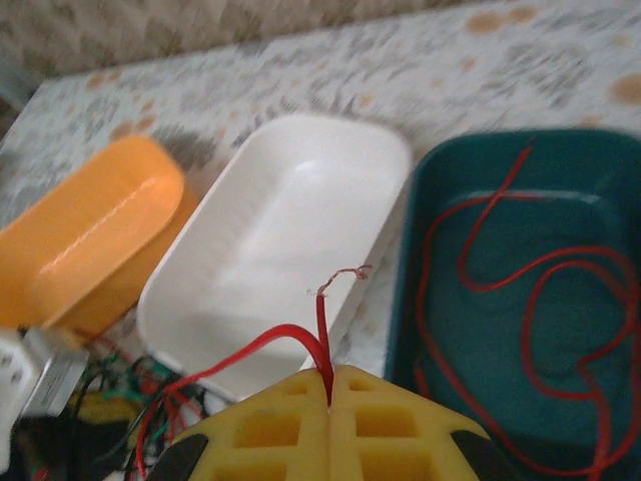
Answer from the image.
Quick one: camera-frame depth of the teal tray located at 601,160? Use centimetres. Approximately 28 centimetres.
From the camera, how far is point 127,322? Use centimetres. It's 39 centimetres away.
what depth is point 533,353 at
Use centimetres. Estimated at 27 centimetres.
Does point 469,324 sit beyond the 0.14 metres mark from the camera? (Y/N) Y
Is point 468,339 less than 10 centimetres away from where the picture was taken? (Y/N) N
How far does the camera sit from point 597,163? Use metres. I'd say 0.28 metres.
